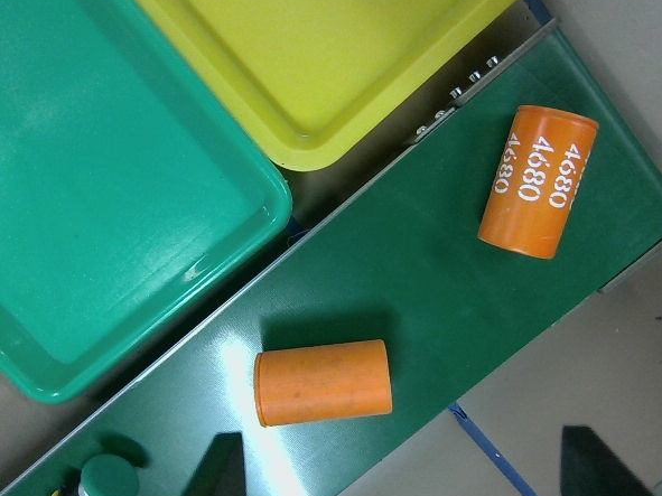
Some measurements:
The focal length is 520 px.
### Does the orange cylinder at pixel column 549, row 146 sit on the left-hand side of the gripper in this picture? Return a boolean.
false

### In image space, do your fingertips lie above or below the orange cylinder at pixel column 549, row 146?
below

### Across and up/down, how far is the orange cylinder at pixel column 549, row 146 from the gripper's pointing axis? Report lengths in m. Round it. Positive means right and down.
0.09, -0.10

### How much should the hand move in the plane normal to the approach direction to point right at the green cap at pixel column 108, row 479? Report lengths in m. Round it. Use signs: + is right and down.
-0.18, 0.11

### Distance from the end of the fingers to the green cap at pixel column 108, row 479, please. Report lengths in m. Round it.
0.27

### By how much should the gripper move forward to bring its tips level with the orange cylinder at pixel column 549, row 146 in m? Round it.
0.15

